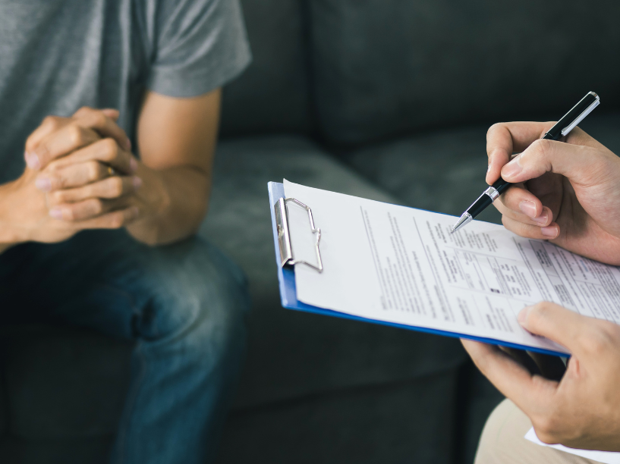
What's the camera depth reading for the black ballpoint pen seen at 551,135?
(a) 1059 mm (b) 659 mm (c) 1700 mm
b
